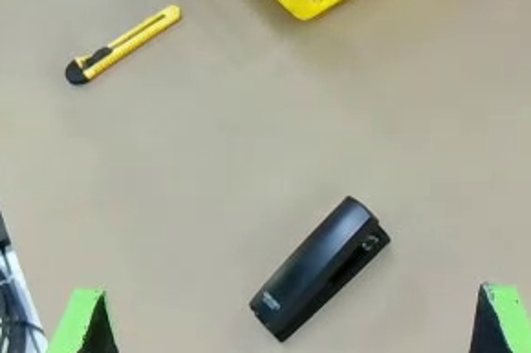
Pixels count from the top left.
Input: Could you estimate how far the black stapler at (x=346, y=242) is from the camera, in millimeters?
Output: 472 mm.
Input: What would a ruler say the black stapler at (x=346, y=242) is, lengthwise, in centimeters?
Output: Estimated 11.3 cm.
